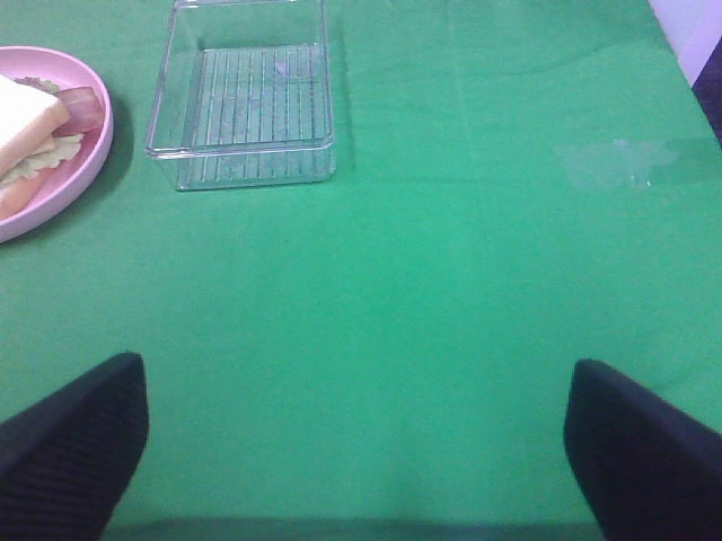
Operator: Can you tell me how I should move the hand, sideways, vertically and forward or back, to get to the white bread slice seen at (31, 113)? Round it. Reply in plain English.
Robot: I'd say 10 in left, 1 in up and 14 in forward.
